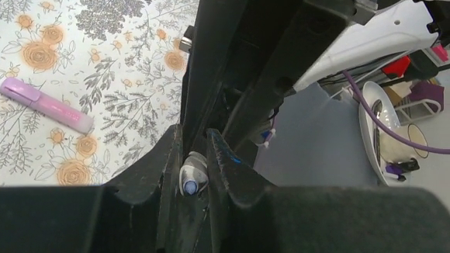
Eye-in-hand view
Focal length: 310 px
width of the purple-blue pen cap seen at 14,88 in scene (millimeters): 24
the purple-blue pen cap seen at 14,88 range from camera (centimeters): 37
